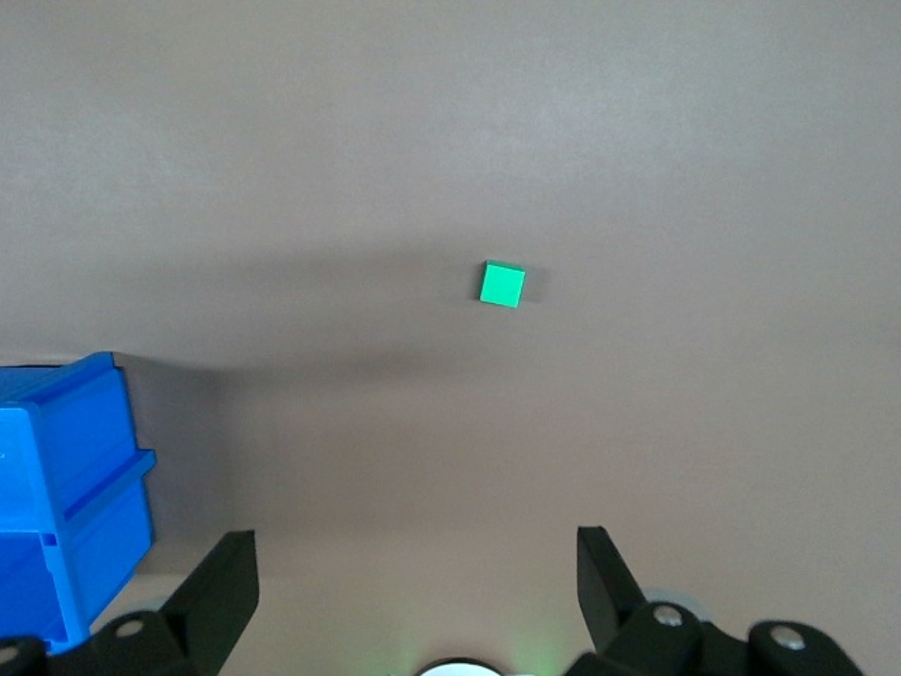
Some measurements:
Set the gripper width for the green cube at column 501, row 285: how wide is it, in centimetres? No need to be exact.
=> about 4 cm
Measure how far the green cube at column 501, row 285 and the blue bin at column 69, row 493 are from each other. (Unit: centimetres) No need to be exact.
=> about 44 cm
